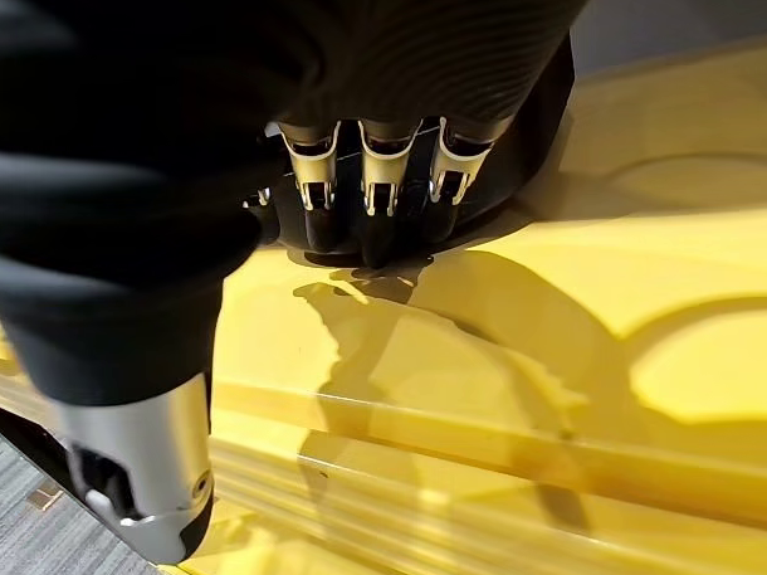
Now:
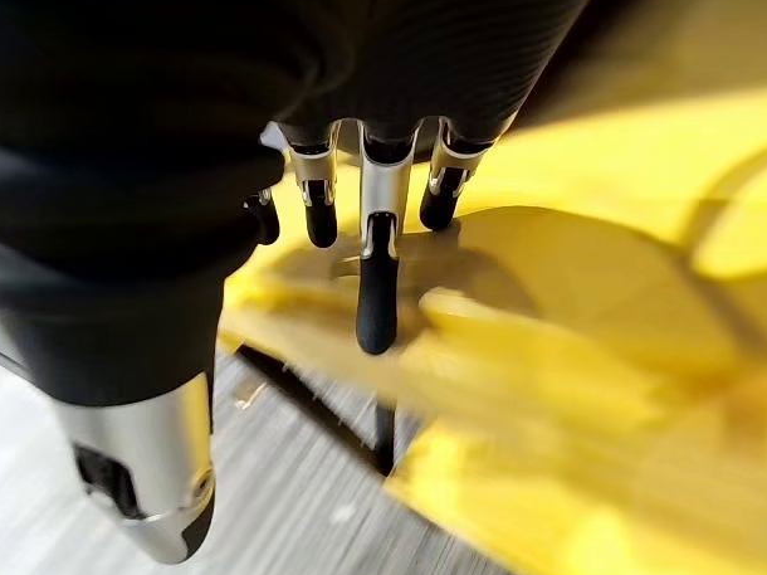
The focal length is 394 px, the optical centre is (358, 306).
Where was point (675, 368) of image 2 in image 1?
hidden
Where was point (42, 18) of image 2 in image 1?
on the gripper
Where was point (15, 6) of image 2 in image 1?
on the gripper
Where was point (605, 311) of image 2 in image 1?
hidden
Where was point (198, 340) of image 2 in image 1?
on the gripper
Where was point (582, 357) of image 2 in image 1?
hidden
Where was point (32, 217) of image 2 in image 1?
on the gripper
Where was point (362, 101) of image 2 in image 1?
on the gripper
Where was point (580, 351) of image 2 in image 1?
hidden
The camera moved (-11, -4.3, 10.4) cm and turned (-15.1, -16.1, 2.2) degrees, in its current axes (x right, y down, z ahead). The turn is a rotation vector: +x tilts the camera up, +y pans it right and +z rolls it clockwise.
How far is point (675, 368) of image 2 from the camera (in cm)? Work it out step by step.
Match in image 1: hidden, so can't triangulate
Estimated depth ≈ 10.2 cm
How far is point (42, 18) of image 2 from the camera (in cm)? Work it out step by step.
Match in image 1: it moves with the camera, so can't triangulate
Estimated depth ≈ 3.7 cm
